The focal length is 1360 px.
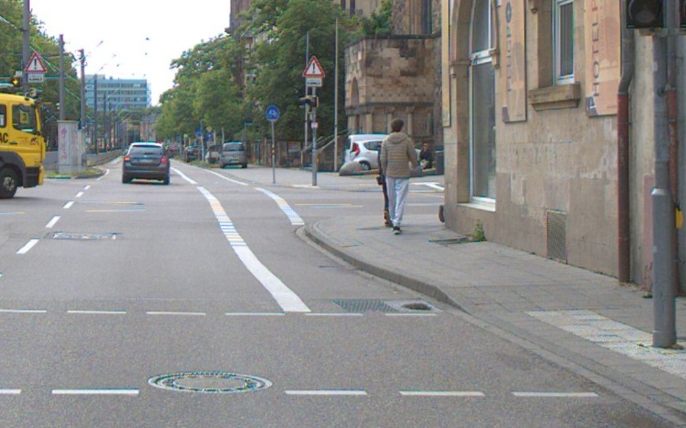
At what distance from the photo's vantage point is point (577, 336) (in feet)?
35.8

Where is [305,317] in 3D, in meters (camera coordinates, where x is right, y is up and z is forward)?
(-0.34, -0.85, 11.93)

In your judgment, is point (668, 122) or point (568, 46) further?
point (568, 46)

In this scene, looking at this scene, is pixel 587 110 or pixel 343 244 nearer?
pixel 587 110

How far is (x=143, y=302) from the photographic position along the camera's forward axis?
42.6 ft

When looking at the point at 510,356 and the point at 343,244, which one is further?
the point at 343,244

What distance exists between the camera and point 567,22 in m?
17.1

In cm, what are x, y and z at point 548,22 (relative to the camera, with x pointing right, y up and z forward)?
(251, 225, 1708)

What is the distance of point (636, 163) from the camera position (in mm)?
13939

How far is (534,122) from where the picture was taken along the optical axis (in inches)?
686

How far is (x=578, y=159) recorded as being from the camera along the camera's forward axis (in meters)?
15.8

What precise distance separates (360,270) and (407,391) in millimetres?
9306

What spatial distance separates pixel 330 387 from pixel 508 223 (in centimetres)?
1052

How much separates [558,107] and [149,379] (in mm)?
8979

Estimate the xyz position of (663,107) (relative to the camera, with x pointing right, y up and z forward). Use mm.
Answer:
(3000, 974, 13301)

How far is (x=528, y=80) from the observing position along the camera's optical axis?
1758 centimetres

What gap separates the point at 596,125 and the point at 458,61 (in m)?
6.51

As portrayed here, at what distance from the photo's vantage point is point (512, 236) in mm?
18598

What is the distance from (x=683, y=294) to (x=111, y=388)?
6.77 meters

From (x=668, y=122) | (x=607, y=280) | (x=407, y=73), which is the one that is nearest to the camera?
(x=668, y=122)

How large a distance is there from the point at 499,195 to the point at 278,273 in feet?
12.8

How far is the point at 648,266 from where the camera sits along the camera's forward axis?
13.7 meters

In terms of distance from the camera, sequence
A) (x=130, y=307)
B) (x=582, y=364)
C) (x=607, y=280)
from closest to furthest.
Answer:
1. (x=582, y=364)
2. (x=130, y=307)
3. (x=607, y=280)
